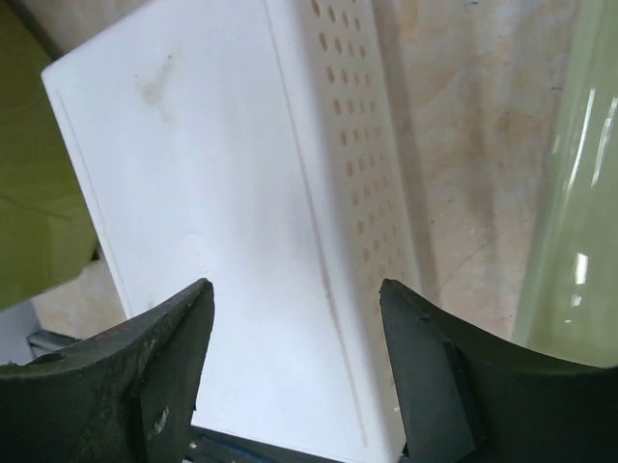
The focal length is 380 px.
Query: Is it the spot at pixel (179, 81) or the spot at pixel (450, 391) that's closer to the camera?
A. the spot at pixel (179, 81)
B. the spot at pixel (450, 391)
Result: B.
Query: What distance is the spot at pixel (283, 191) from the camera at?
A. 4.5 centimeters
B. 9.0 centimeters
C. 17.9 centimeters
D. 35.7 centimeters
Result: C.
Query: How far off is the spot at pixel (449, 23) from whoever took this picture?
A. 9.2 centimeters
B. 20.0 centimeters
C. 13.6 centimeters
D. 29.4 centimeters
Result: B.
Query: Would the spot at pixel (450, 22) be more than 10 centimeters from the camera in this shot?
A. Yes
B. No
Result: A.
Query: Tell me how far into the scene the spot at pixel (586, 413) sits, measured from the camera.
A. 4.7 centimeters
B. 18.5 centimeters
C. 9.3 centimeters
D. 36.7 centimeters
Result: A.
